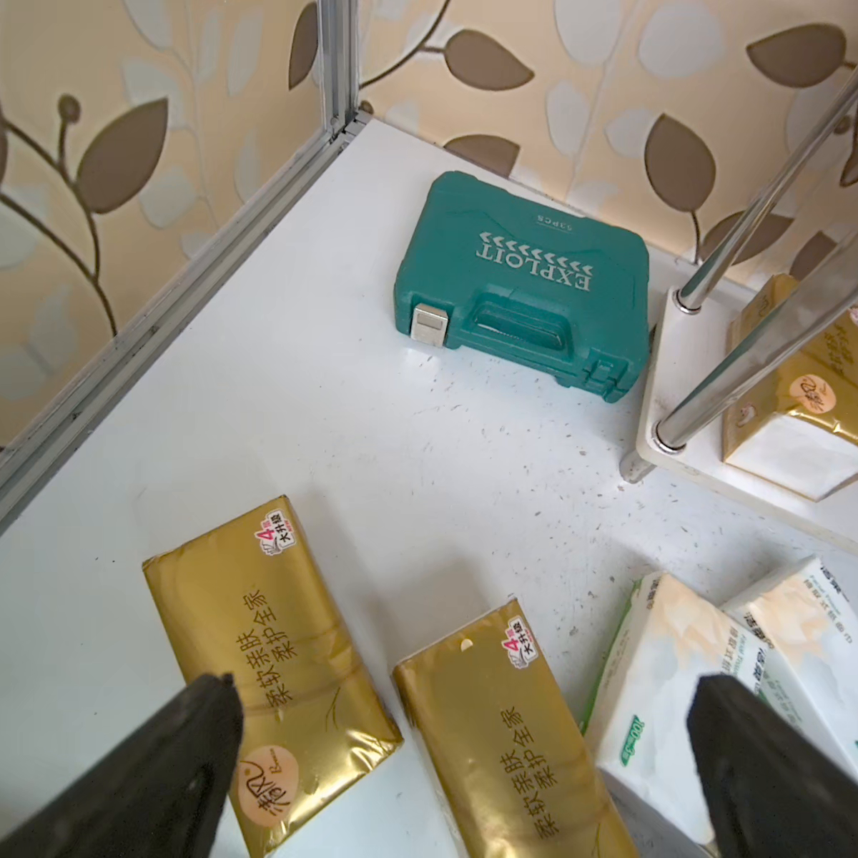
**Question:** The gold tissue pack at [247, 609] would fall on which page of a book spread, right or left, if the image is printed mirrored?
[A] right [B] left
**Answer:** [A] right

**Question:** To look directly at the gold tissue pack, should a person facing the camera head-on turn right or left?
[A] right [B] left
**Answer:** [A] right

